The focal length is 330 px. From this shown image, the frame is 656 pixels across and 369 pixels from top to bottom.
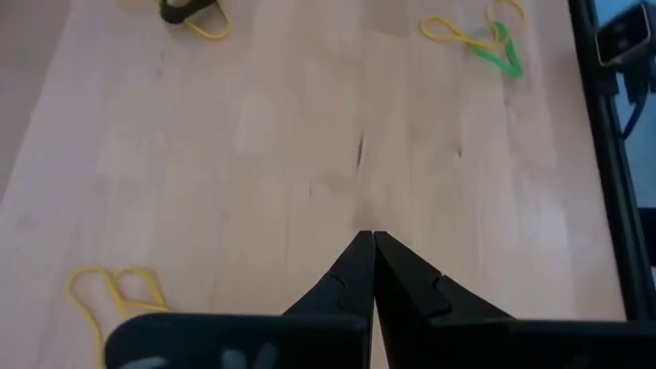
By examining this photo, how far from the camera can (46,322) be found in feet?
0.653

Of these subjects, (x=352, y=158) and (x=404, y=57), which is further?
(x=404, y=57)

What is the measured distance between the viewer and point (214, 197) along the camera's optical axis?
0.238m

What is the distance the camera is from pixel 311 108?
27.1 cm

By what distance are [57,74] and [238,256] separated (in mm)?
191

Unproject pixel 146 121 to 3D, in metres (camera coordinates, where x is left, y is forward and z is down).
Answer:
(0.137, 0.244, -0.049)

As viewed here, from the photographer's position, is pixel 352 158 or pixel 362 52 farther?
pixel 362 52

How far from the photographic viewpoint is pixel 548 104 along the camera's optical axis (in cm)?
31.8

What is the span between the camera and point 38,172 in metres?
0.222

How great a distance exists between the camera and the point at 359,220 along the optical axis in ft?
0.826

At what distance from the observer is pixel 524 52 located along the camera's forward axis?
0.331 metres

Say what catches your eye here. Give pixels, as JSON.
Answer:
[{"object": "yellow band", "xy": [108, 292]}]

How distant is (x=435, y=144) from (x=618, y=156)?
0.187 meters

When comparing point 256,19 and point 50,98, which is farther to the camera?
point 256,19

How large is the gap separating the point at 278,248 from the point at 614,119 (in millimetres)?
345

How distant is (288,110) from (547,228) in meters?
0.239

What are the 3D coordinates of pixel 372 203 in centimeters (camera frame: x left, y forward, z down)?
(-3.2, 25.7, 1.2)

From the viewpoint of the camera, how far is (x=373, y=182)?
10.33 inches
